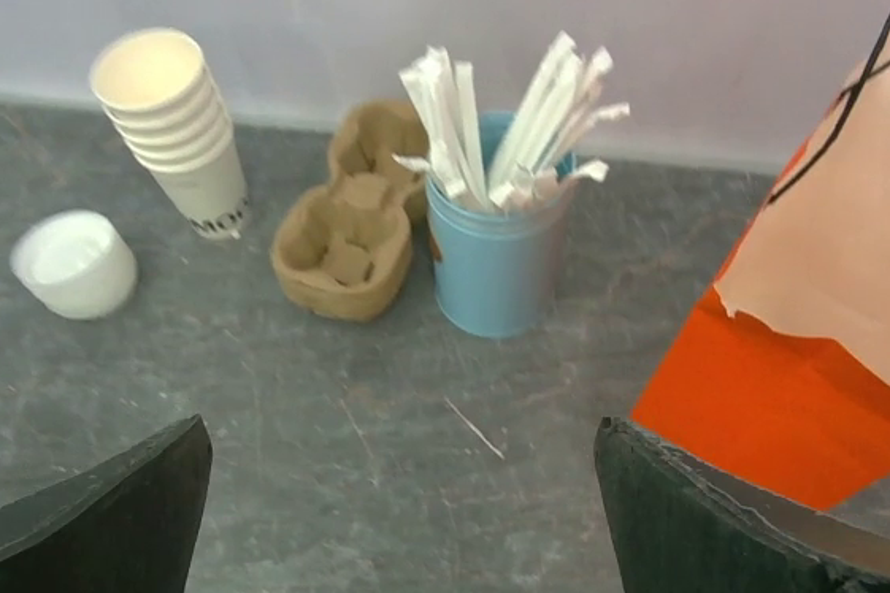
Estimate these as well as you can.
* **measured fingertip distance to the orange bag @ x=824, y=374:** 9.2 inches
